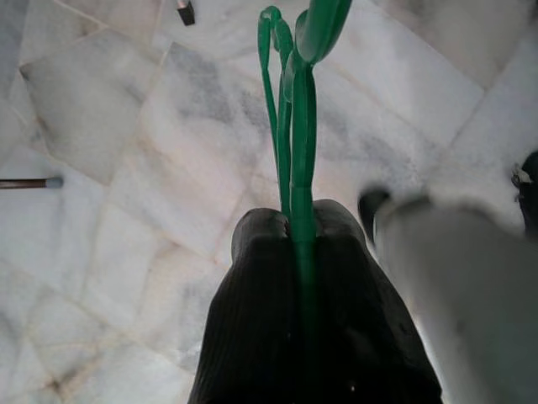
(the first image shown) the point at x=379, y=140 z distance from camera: 60.7 cm
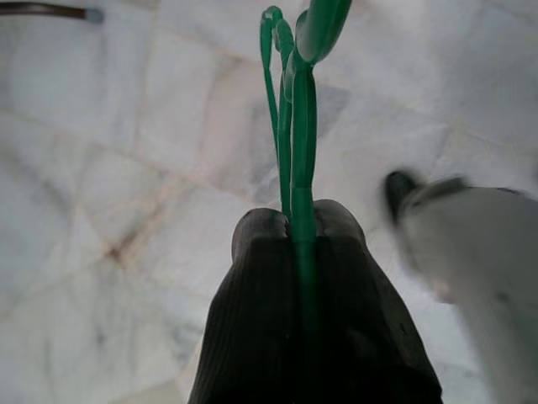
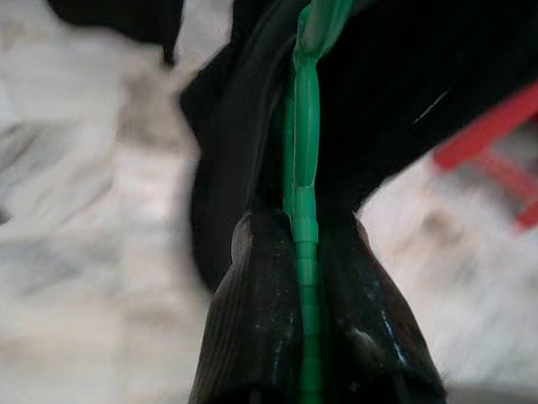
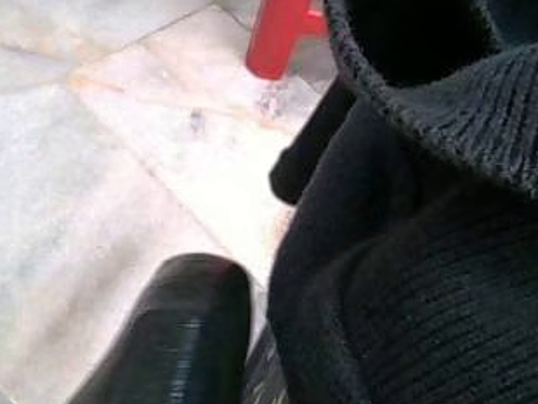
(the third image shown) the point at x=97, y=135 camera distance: 87.8 cm
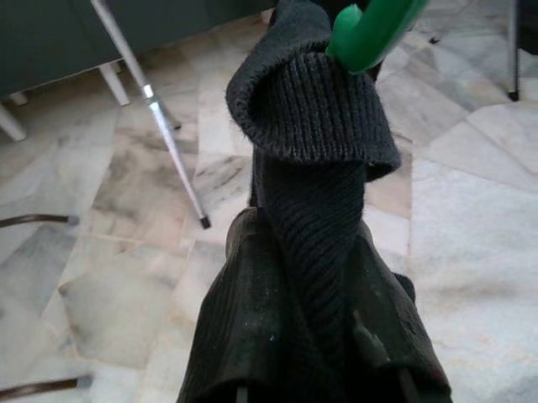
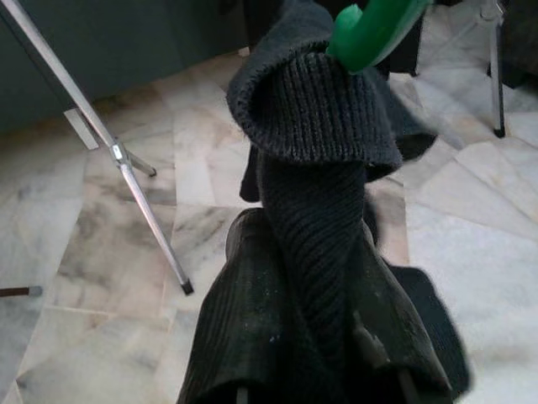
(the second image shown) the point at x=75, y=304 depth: 83.1 cm
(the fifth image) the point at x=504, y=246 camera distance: 84.2 cm
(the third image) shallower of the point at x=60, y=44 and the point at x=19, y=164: the point at x=19, y=164
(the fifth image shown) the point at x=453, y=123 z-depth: 108.0 cm
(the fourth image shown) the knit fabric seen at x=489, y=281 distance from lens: 6.1 cm
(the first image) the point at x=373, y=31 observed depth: 59.1 cm
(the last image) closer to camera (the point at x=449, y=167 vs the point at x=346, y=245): the point at x=346, y=245
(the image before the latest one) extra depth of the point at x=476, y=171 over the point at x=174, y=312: 15.6 cm
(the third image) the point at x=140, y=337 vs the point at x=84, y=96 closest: the point at x=140, y=337
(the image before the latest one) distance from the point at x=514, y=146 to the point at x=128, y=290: 116.4 cm
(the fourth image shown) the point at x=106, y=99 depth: 106.2 cm
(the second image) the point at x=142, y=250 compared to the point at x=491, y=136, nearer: the point at x=491, y=136
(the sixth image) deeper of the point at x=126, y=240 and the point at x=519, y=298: the point at x=126, y=240
